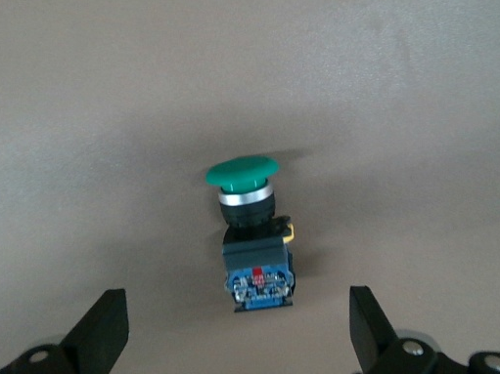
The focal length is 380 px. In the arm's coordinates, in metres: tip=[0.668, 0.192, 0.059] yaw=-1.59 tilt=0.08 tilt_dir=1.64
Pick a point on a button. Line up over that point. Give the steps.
Button: at (251, 233)
Spot straight below the gripper: (246, 266)
Offset right in the picture ≈ 0.003 m
Offset up in the picture ≈ 0.015 m
Picture right, in the arm's axes = (cos(yaw), sin(yaw)) = (cos(-1.59), sin(-1.59)) = (-0.019, -1.000)
Picture up, in the arm's axes = (-sin(yaw), cos(yaw)) = (1.000, -0.019)
Move = offset right × picture right + offset up × picture up = 0.003 × (-0.019, -1.000) + 0.015 × (1.000, -0.019) = (0.015, -0.003) m
Goal = tip + move = (0.668, 0.192) + (0.015, -0.003) = (0.683, 0.189) m
Distance to move = √(0.015² + (-0.003)²) = 0.015 m
Lined up before moving (within 0.02 m)? 0.015 < 0.02, so yes
